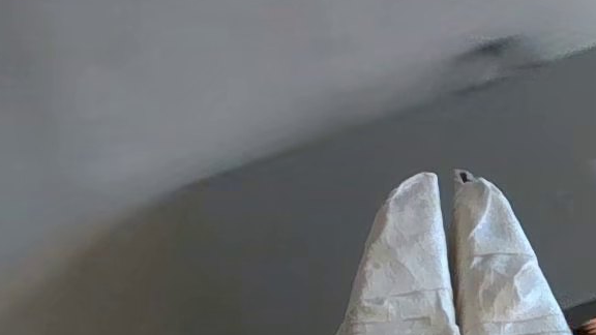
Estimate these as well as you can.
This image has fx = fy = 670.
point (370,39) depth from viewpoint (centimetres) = 66.2
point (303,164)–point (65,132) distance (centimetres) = 22.5
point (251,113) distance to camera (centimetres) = 68.3
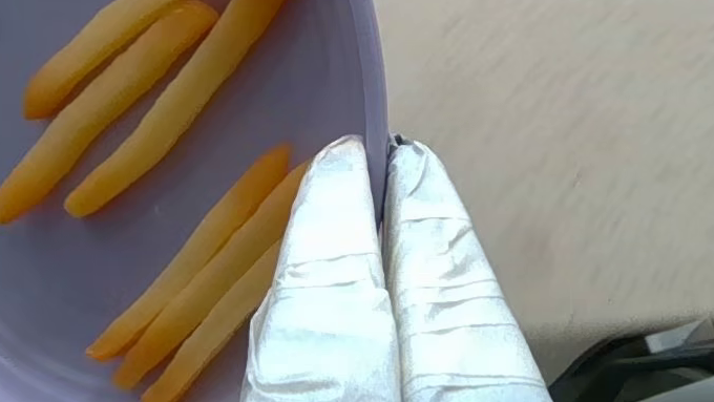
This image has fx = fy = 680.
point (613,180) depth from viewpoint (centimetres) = 28.1
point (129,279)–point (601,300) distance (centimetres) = 18.9
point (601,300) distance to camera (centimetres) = 28.1
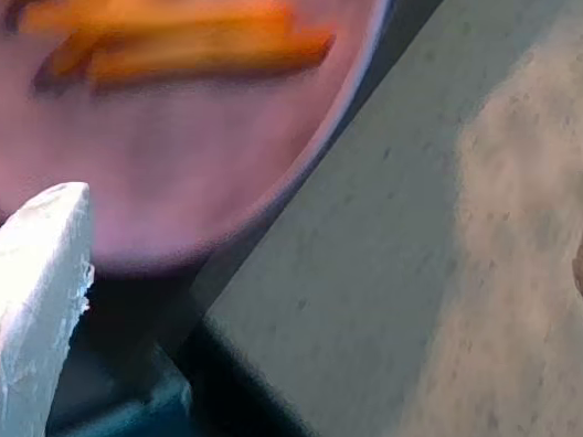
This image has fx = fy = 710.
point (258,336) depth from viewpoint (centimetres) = 29.9
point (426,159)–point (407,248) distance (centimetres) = 3.3
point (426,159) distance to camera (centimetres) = 24.7
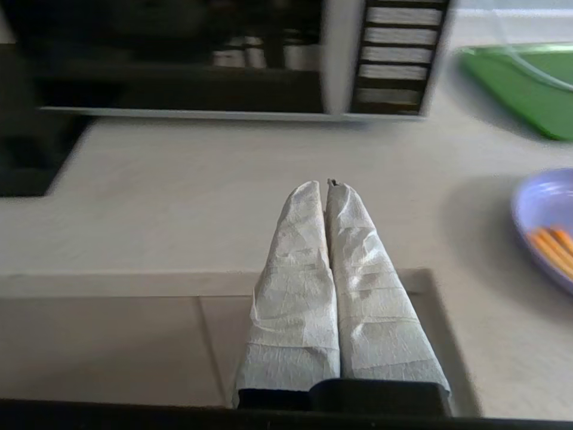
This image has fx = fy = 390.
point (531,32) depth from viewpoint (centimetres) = 71.8
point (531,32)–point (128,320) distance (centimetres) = 83.2
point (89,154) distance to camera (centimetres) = 46.6
